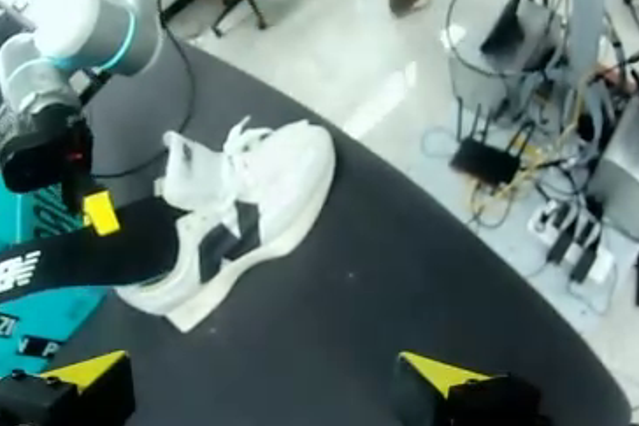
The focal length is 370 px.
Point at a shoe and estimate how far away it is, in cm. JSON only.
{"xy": [251, 198], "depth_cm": 37.3}
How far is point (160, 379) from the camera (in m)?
0.409
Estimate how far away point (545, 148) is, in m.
0.844
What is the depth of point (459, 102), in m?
0.993
